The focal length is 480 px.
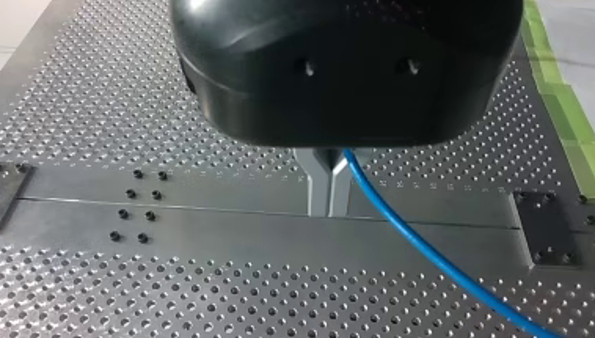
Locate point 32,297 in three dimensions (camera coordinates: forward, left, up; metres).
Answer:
(0.469, 0.264, -0.128)

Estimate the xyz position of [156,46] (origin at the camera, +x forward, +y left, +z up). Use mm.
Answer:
(754, 221, 191)

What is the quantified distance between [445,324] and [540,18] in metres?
0.614

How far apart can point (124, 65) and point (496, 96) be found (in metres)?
0.544

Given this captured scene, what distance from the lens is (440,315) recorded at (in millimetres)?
465

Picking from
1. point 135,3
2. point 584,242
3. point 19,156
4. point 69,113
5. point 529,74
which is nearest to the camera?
point 584,242

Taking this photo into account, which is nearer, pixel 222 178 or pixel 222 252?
pixel 222 252

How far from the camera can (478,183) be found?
1.905 feet

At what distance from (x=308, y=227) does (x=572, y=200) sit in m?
0.313

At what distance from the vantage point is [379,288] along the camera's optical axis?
48.2 centimetres

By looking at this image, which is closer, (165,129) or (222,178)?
(222,178)

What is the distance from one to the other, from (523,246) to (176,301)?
372 mm

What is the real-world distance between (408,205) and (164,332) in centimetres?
30.0

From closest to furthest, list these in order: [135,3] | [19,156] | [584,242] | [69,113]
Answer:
1. [584,242]
2. [19,156]
3. [69,113]
4. [135,3]

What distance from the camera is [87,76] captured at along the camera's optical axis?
2.296ft

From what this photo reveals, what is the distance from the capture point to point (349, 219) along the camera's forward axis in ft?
1.769

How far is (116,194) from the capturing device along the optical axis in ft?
1.823

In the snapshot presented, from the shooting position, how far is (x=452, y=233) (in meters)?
0.530

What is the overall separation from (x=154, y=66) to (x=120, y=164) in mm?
197

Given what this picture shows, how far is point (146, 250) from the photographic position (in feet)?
1.658

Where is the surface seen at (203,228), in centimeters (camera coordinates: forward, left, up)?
(52.6, 10.5, -6.6)

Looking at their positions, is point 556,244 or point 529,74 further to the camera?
point 529,74

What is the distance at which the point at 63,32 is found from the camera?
77.2cm
